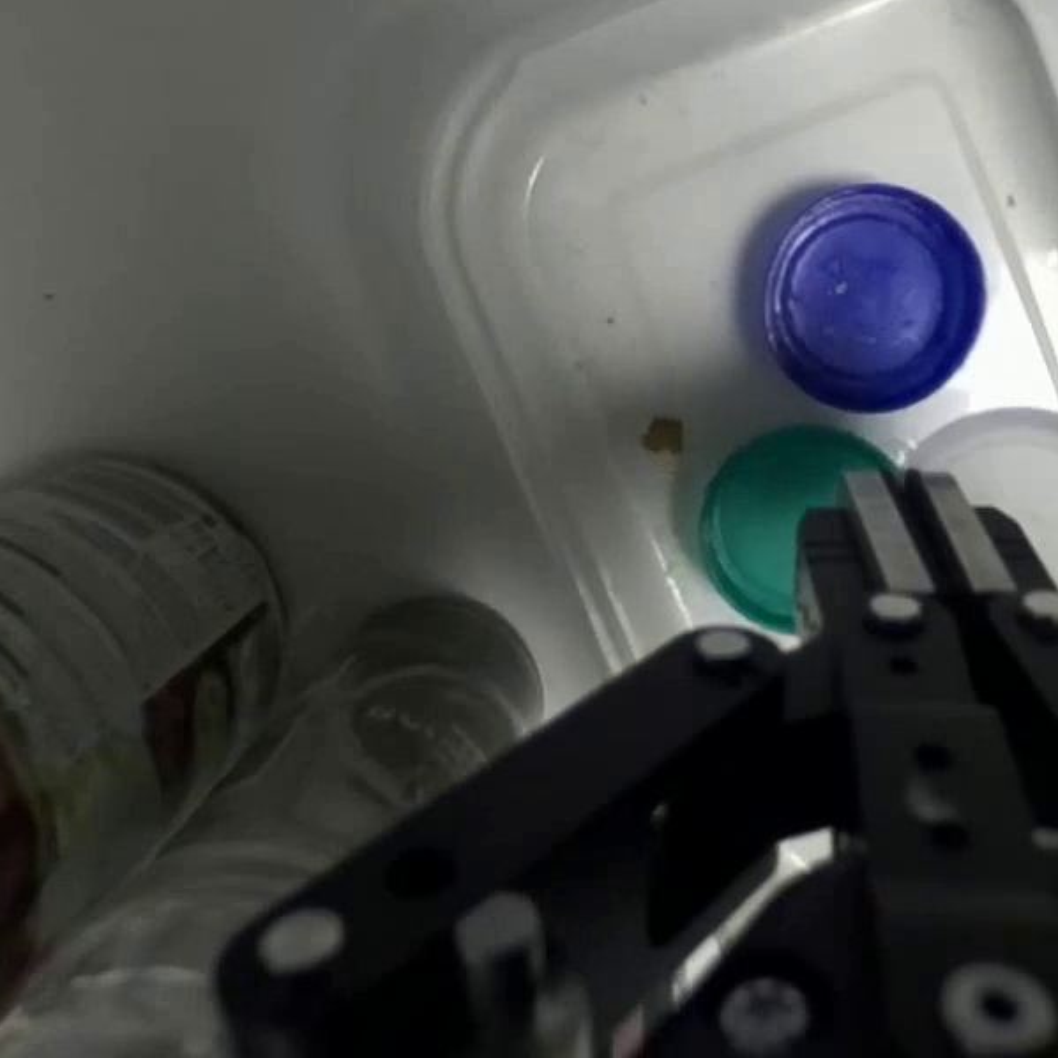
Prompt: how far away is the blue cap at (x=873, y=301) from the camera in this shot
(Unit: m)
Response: 0.220

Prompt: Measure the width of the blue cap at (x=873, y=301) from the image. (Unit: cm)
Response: 4.0

